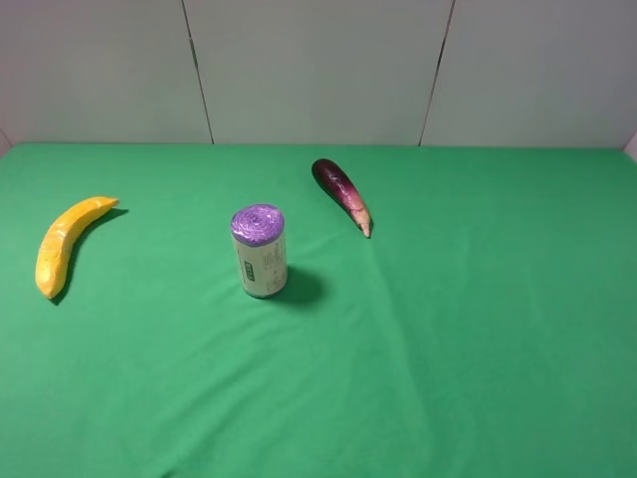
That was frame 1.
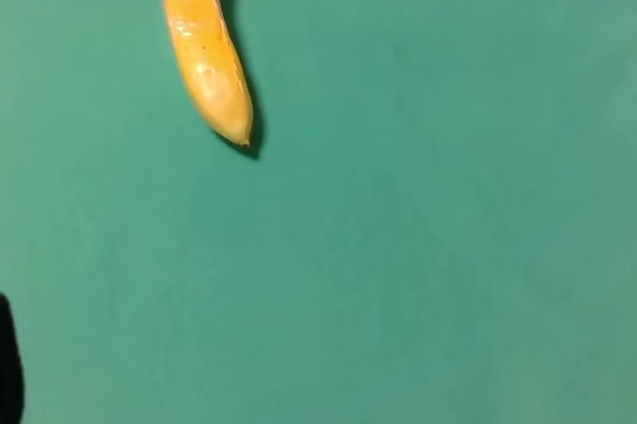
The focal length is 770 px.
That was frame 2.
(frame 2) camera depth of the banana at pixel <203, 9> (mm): 408
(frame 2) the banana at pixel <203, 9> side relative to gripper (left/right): left
